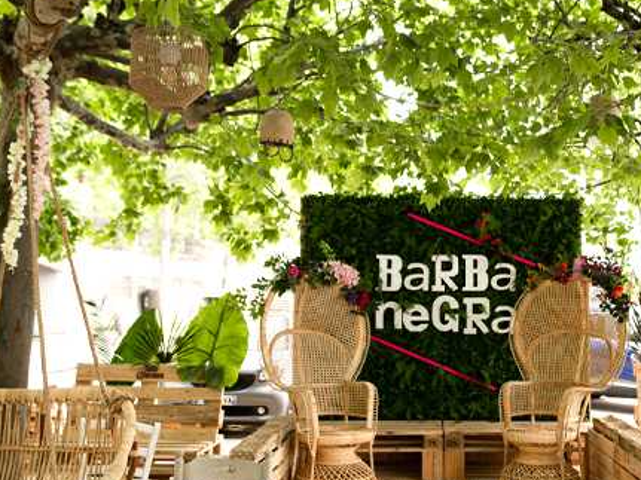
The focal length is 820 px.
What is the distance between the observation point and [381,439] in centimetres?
646

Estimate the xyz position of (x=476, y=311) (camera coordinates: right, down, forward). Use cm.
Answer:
(136, 63, 711)

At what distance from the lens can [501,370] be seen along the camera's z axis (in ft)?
23.0

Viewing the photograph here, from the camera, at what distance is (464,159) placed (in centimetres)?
649

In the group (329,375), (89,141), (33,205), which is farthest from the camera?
(89,141)

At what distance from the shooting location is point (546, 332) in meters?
6.42

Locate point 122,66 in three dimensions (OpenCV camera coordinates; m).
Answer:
(-1.34, -1.20, 5.86)

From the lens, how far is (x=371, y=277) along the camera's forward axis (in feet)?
23.6

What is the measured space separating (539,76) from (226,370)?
392cm

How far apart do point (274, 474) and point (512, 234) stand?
3279 millimetres

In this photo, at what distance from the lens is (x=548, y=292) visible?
260 inches

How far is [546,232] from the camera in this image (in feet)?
23.3

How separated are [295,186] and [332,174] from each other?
38cm

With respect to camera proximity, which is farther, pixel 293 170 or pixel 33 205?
pixel 293 170

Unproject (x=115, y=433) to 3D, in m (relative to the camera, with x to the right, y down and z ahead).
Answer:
(-0.84, 0.80, 3.63)

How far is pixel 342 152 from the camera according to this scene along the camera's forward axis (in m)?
7.16

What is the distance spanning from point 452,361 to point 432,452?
1.08 meters

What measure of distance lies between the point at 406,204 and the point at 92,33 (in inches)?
130

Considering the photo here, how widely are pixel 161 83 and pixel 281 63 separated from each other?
0.61 metres

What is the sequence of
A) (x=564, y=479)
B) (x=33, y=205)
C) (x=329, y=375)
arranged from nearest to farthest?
(x=33, y=205), (x=564, y=479), (x=329, y=375)

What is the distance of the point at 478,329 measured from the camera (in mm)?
7085

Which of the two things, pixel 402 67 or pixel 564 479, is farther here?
pixel 564 479

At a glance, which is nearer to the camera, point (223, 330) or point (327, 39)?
point (327, 39)
